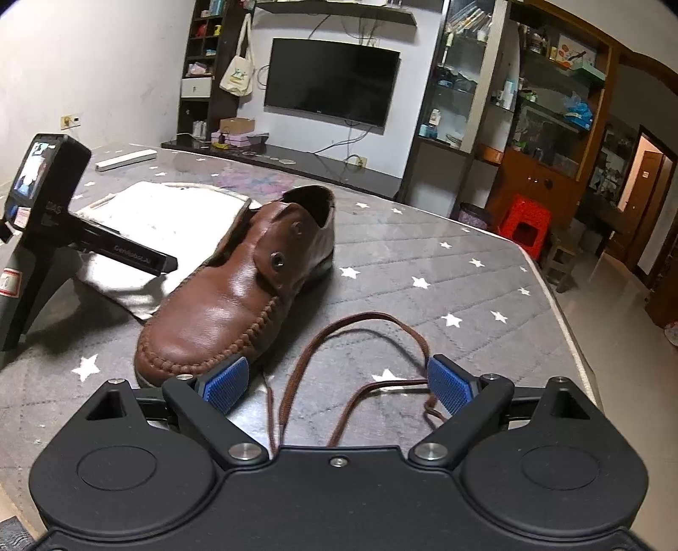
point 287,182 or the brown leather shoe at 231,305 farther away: point 287,182
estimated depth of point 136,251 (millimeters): 219
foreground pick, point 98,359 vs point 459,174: point 98,359
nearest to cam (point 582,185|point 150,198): point 150,198
